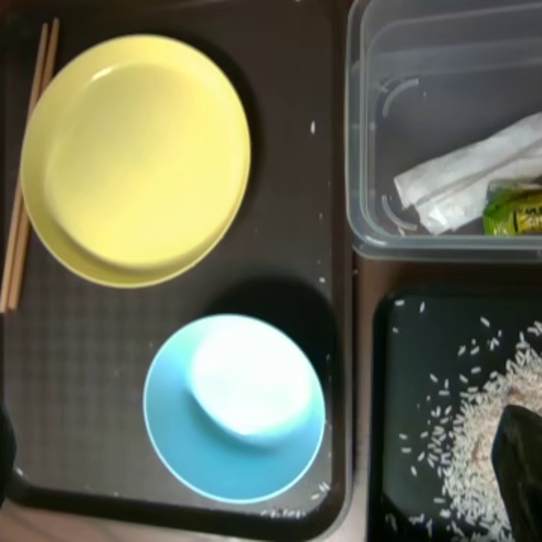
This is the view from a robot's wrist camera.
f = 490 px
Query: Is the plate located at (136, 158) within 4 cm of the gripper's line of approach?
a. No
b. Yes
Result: a.
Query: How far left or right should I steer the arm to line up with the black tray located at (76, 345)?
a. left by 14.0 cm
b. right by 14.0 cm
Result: a.
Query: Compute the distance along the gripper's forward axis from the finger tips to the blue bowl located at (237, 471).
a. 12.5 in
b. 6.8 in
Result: b.
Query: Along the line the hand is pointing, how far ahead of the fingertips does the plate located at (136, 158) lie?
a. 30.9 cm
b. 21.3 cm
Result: a.
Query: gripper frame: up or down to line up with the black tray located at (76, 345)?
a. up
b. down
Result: b.
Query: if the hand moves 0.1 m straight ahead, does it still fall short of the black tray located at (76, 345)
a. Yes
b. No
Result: a.
